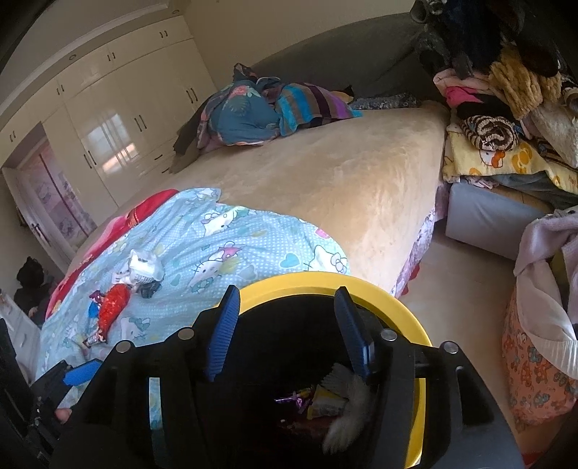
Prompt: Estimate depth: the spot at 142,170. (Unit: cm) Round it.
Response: Close to 232 centimetres.

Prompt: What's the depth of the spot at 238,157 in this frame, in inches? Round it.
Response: Looks like 40 inches.

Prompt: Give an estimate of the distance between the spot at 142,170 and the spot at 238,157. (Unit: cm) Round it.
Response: ~214 centimetres

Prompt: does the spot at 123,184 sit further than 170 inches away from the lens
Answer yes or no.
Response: No

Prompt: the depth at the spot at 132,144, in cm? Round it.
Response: Somewhere near 211 centimetres.

